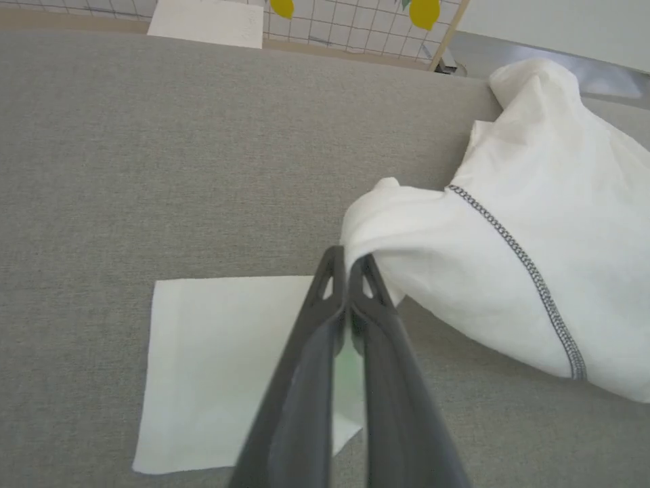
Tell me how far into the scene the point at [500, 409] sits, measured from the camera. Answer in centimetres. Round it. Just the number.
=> 22
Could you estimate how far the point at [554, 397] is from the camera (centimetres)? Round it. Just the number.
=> 23
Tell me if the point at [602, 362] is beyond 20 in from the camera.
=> No.
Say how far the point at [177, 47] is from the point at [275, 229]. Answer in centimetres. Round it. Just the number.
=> 23
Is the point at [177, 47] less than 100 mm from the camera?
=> No.
